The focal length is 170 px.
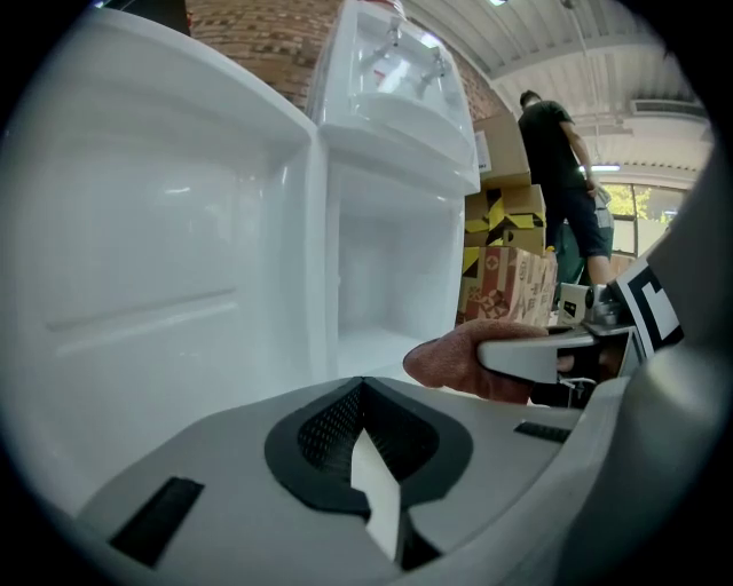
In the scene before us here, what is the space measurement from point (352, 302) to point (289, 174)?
1.007 ft

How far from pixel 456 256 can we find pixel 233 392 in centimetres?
39.5

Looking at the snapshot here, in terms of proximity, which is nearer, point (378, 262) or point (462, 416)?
point (462, 416)

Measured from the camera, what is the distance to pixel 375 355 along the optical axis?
0.318 metres

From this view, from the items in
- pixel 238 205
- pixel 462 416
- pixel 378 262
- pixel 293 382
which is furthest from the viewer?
pixel 378 262

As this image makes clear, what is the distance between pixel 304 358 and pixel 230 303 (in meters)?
0.093

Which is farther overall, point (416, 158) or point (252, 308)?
point (416, 158)

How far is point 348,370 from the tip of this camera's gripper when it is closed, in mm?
174

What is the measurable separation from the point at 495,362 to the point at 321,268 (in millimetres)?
186

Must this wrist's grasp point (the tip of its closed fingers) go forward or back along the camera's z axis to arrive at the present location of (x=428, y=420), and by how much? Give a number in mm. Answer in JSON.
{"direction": "back", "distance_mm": 53}

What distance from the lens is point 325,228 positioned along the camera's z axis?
0.176 meters

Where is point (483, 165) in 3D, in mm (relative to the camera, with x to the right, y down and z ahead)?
(364, -401, 408)

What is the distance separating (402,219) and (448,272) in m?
0.170

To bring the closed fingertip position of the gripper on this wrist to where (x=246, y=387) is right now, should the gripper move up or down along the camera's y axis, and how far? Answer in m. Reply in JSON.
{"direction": "down", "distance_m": 0.043}

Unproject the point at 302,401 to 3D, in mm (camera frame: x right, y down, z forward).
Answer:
(-32, 53, 74)

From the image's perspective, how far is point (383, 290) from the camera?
44.8 centimetres

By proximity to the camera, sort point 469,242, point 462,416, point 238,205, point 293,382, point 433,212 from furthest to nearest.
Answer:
point 469,242
point 433,212
point 293,382
point 238,205
point 462,416

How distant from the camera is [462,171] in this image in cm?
22.9

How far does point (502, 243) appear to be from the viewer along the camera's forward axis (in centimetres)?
48.3

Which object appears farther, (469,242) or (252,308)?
(469,242)

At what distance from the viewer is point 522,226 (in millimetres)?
424

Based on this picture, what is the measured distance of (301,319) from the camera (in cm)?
16.7

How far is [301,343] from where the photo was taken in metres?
0.172

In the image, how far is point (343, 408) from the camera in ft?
0.261

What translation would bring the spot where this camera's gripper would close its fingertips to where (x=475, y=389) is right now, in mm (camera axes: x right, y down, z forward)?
(95, 39, 26)

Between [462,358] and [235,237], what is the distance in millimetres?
232

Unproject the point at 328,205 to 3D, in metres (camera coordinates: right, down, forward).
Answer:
(-0.044, -0.097, 0.176)
